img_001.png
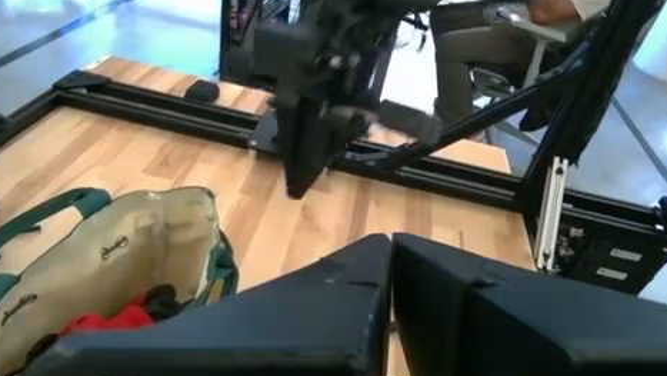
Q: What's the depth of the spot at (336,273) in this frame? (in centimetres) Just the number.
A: 7.1
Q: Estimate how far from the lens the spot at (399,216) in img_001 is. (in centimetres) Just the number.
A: 64.3
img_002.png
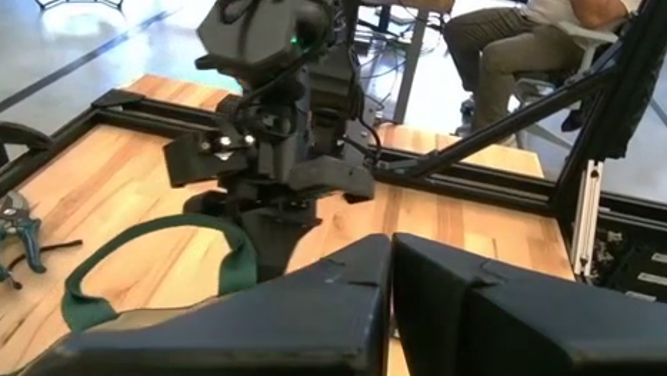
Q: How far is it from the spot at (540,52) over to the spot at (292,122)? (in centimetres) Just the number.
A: 199.4
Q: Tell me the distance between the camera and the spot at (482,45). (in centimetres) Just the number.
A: 220.8
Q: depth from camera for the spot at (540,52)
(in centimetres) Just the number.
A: 200.1
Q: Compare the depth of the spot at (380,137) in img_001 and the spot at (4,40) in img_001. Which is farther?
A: spot at (4,40) in img_001
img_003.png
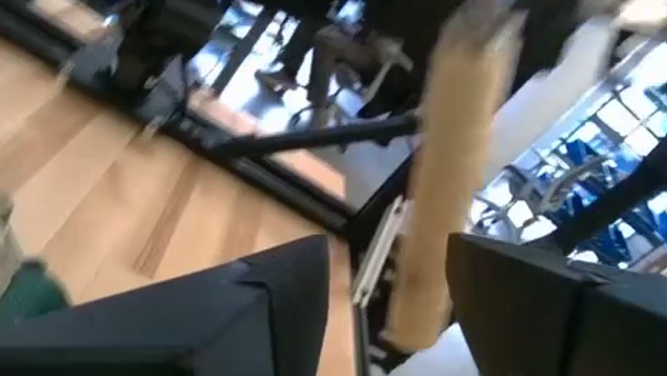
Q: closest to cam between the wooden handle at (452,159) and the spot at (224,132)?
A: wooden handle at (452,159)
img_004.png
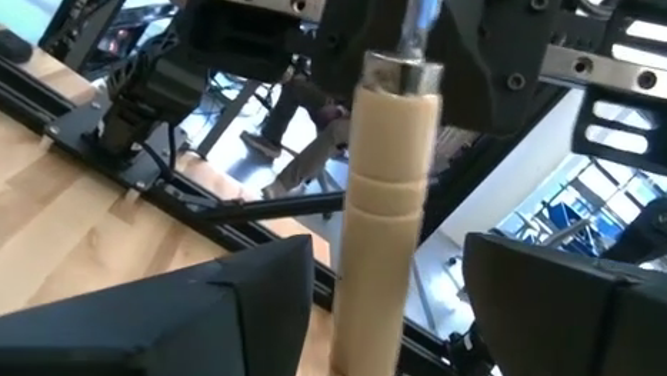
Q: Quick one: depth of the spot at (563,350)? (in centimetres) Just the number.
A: 6.4
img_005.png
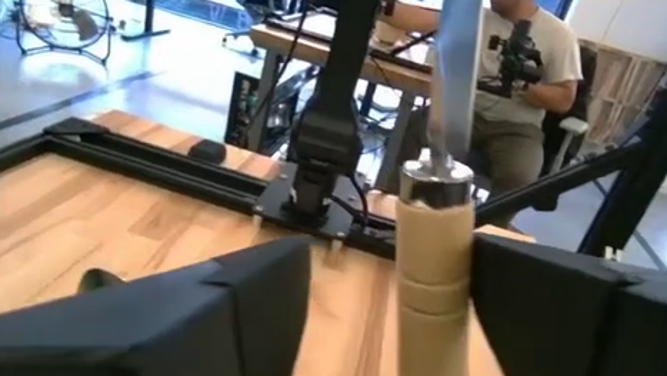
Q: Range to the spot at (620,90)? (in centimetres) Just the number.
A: 418.0
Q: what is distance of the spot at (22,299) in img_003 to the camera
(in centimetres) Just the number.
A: 17.6
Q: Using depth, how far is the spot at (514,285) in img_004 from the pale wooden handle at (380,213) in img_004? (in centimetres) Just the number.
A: 2.8
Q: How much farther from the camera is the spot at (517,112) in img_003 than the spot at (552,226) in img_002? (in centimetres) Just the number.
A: 341.4
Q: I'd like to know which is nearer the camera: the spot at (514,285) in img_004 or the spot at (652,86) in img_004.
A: spot at (514,285) in img_004
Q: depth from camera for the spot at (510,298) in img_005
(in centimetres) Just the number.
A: 8.3
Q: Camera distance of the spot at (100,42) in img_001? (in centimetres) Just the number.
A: 278.3
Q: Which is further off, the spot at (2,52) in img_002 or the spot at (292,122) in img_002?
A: spot at (2,52) in img_002
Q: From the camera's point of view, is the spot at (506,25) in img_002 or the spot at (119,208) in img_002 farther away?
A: spot at (506,25) in img_002
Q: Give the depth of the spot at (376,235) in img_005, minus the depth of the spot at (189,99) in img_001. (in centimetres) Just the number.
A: -15.0
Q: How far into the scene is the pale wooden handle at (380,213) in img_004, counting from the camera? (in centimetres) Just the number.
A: 9.1
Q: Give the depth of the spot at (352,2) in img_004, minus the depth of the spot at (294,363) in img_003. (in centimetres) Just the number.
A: 8.1
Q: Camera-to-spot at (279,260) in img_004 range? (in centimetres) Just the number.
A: 8.3
